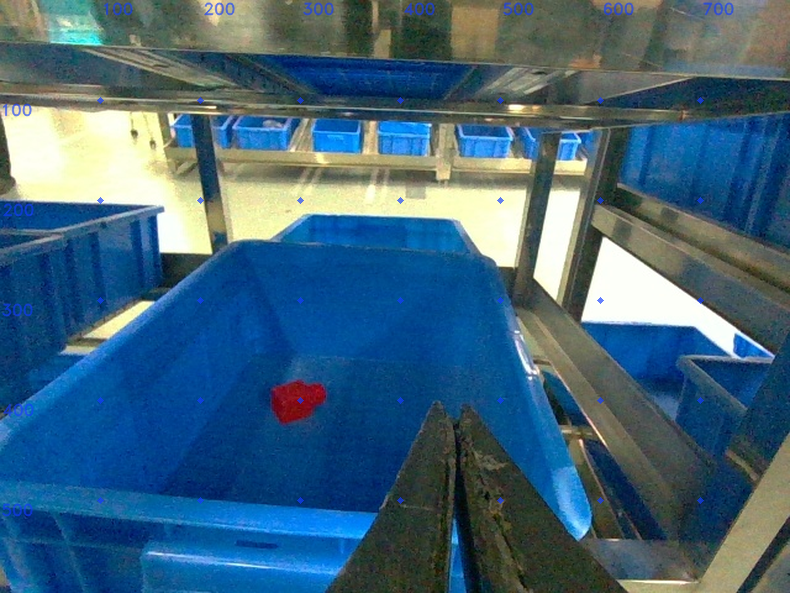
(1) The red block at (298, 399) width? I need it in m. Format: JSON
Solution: {"estimate_m": 0.044}
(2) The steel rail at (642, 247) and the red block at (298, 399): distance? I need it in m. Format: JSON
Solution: {"estimate_m": 0.614}
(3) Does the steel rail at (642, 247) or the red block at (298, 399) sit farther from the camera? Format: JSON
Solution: {"estimate": "steel rail"}
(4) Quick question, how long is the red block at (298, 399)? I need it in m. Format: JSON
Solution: {"estimate_m": 0.065}
